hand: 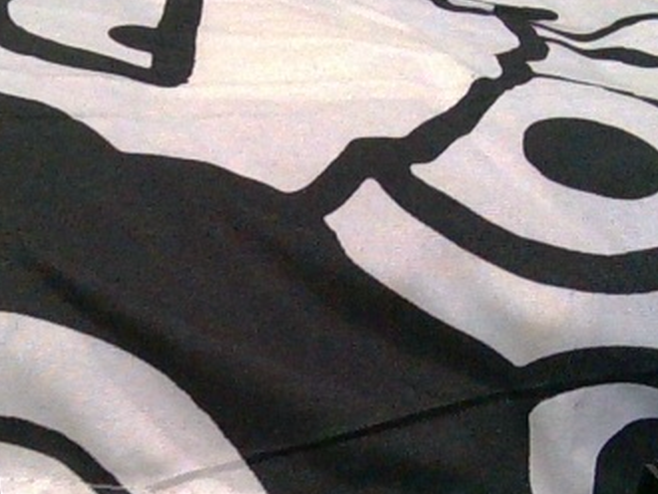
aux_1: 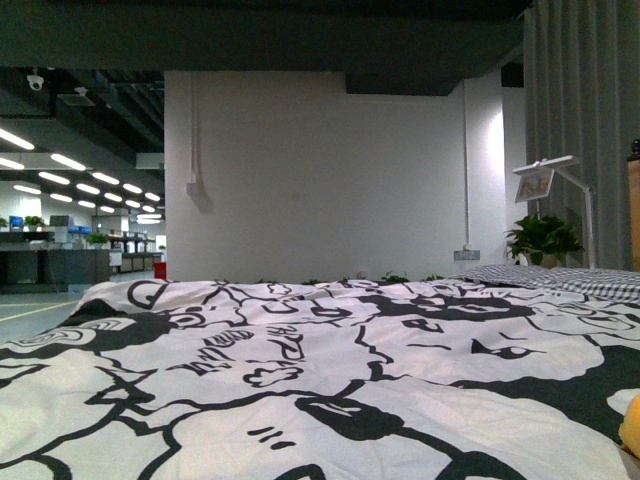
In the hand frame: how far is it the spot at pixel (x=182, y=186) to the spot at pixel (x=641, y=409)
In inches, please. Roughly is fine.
5
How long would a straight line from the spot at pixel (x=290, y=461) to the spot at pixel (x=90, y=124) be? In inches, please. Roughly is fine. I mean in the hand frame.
4
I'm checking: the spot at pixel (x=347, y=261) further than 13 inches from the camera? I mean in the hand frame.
No
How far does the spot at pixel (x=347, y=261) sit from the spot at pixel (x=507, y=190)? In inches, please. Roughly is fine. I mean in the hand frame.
2
